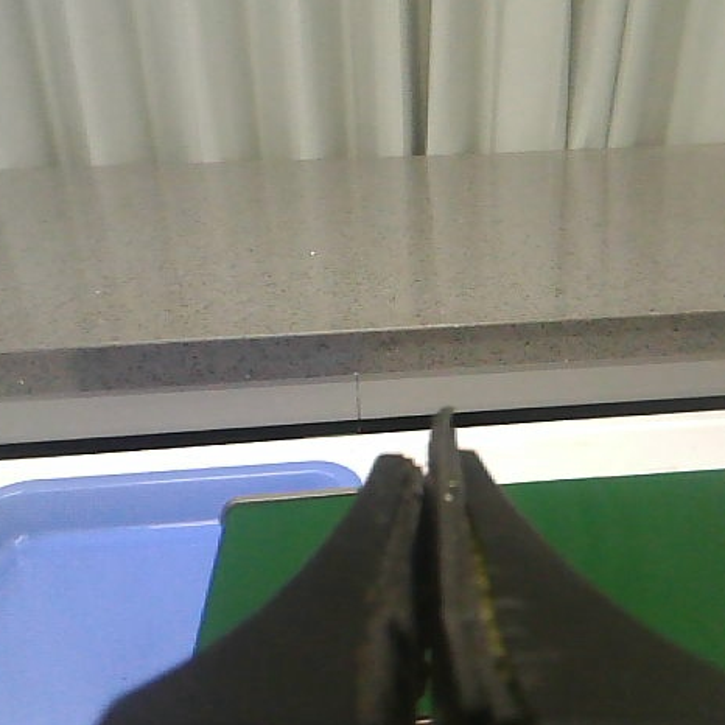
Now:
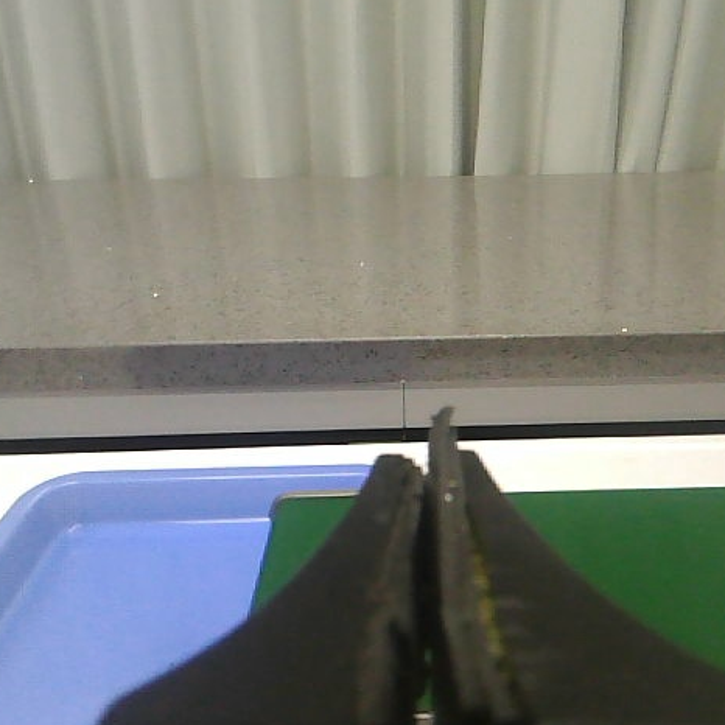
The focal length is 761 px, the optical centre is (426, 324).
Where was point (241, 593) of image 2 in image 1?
[195, 598]
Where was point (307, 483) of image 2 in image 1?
[260, 481]
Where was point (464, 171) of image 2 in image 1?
[416, 151]
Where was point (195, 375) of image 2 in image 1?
[142, 375]
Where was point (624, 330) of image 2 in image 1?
[575, 315]
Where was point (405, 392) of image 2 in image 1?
[357, 385]
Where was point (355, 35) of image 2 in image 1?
[299, 13]
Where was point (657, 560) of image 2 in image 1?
[606, 549]
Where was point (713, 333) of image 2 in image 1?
[661, 315]
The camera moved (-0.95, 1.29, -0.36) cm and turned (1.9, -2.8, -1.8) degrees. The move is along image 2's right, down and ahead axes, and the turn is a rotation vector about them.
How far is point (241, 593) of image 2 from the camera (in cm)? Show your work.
Same point in image 1: (195, 598)
Lens distortion: small
Corrected for the turn = (195, 598) rotated by (-1.9, 2.8, 1.8) degrees = (224, 616)
Parallax in y = 616 - 593 = 23 px
Pixels from centre = 616 - 324 = 292 px
Depth = (focal length × move down - pixels from centre × move ahead) / parallax = (761 × 1.29 - 292 × (-0.36)) / 23 = (981.69 - (-105.12)) / 23 = 1086.81 / 23 = 47.3 cm
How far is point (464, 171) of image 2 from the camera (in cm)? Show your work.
Same point in image 1: (416, 151)
Lens distortion: small
Corrected for the turn = (416, 151) rotated by (-1.9, 2.8, 1.8) degrees = (458, 178)
Parallax in y = 178 - 171 = 7 px, too small to triangulate
Depth by eye ≈ 123.8 cm
